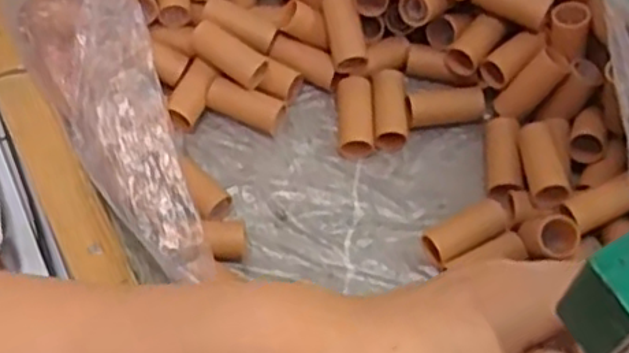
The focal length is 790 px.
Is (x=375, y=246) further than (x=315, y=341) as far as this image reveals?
Yes

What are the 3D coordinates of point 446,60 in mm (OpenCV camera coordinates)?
(81, -71, 481)

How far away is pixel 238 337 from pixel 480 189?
0.650ft

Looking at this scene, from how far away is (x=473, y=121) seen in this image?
1.577 ft

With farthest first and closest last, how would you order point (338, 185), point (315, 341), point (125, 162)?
point (338, 185), point (125, 162), point (315, 341)

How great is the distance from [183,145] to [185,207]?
0.06m

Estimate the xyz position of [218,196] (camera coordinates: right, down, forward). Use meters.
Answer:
(-0.053, 0.011, 0.437)

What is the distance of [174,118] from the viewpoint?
18.21 inches

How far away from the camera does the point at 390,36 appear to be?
1.622ft

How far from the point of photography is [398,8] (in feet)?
1.58

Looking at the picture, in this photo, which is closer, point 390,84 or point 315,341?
point 315,341

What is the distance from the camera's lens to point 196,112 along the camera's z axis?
0.48 m

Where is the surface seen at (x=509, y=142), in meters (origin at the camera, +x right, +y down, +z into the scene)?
(0.113, -0.019, 0.455)

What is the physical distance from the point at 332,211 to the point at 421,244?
54 mm

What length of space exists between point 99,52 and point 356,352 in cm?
20.8

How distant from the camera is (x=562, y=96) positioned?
45.5cm

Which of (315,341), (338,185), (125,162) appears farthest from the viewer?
(338,185)

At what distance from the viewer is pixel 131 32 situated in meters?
0.42

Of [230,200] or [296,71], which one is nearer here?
[230,200]

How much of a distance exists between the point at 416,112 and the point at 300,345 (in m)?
0.20

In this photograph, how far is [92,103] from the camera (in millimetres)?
409

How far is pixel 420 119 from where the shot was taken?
47.5cm

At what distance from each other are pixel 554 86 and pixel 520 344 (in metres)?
0.21
